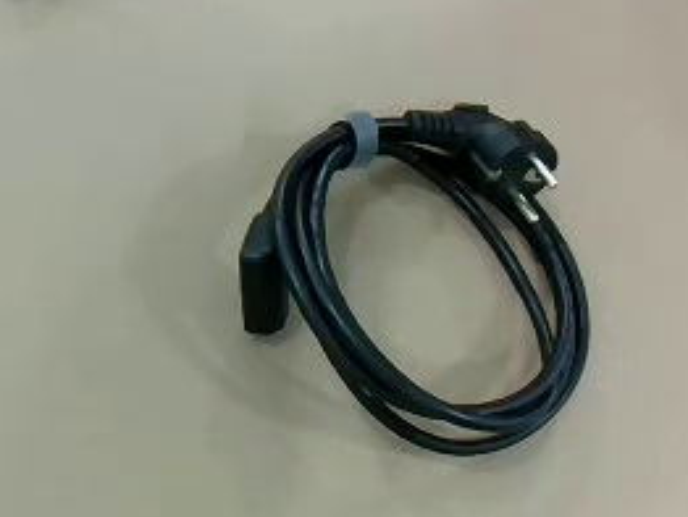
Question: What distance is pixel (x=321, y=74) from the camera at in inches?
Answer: 17.1 in.

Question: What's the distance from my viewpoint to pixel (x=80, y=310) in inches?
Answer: 14.0 in.

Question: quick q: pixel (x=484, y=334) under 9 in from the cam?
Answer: No.

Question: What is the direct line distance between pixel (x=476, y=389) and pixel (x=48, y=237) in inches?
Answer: 7.3 in.

